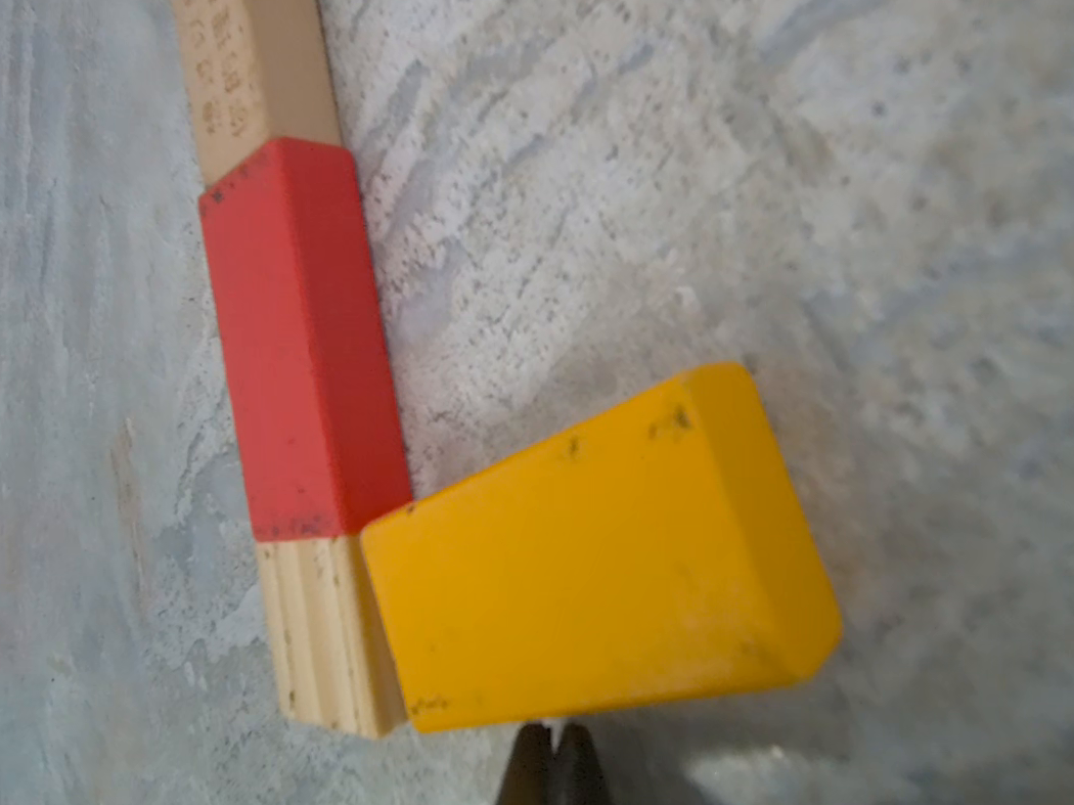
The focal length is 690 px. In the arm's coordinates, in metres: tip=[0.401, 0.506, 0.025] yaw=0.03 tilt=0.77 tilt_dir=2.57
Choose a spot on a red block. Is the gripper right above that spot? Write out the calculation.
Red block: at (294, 287)
Where the gripper would land: (582, 749)
Gap right in the image: about -0.044 m
Gap up in the image: about 0.061 m
Image right, in the arm's axes = (cos(yaw), sin(yaw)) = (cos(0.03), sin(0.03)) = (1.000, 0.030)
Image up, in the arm's axes = (-sin(yaw), cos(yaw)) = (-0.030, 1.000)
Move = gap right * image right + gap up * image up = -0.044 * (1.000, 0.030) + 0.061 * (-0.030, 1.000) = (-0.046, 0.060) m
Target = tip + move = (0.401, 0.506) + (-0.046, 0.060) = (0.355, 0.566) m
Length of the move = sqrt((-0.046)^2 + 0.060^2) = 0.076 m
Lined up (within 0.02 m)? 0.076 >= 0.02, so no
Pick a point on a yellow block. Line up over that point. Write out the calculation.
Yellow block: at (608, 573)
Where the gripper would land: (582, 749)
Gap right in the image: about 0.016 m
Gap up in the image: about 0.032 m
Image right, in the arm's axes = (cos(yaw), sin(yaw)) = (cos(0.03), sin(0.03)) = (1.000, 0.030)
Image up, in the arm's axes = (-sin(yaw), cos(yaw)) = (-0.030, 1.000)
Move = gap right * image right + gap up * image up = 0.016 * (1.000, 0.030) + 0.032 * (-0.030, 1.000) = (0.015, 0.032) m
Target = tip + move = (0.401, 0.506) + (0.015, 0.032) = (0.416, 0.538) m
Length of the move = sqrt(0.015^2 + 0.032^2) = 0.035 m
Lined up before the move (within 0.02 m)? 0.035 >= 0.02, so no
